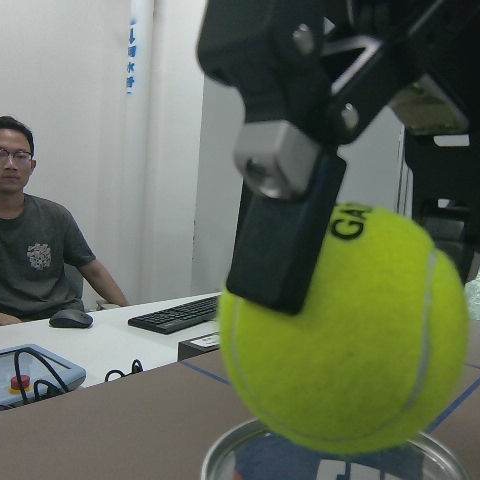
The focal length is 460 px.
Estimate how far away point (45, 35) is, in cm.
231.6
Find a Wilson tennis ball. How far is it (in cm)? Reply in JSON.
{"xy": [348, 375], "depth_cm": 11.6}
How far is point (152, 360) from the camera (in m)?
1.030
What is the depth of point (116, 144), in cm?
256.8
